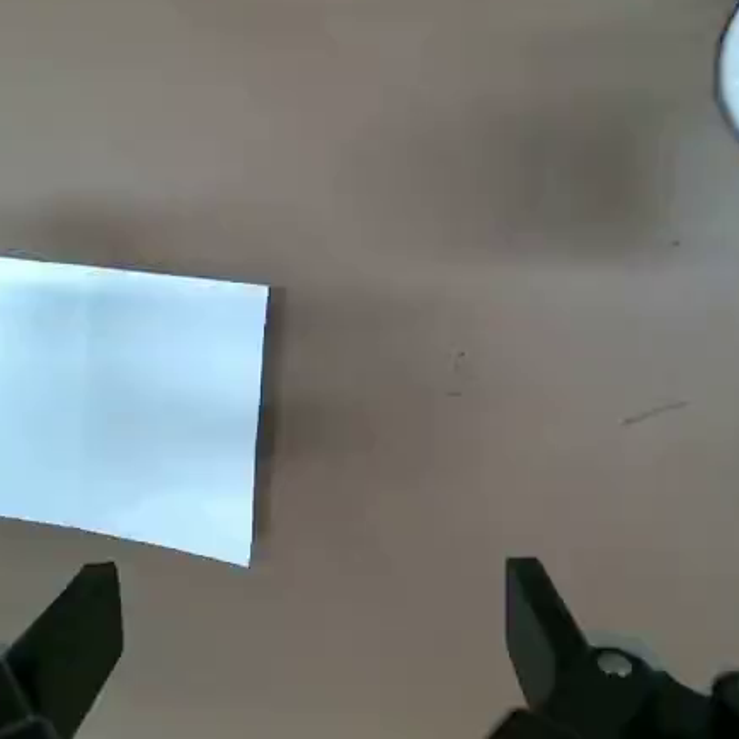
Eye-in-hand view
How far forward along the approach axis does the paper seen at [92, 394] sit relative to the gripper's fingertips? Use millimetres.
~348 millimetres.
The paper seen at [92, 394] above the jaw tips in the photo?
Yes.
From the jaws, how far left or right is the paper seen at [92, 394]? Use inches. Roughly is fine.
Left: 8 inches.
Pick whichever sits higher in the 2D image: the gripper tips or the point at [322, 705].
The gripper tips.
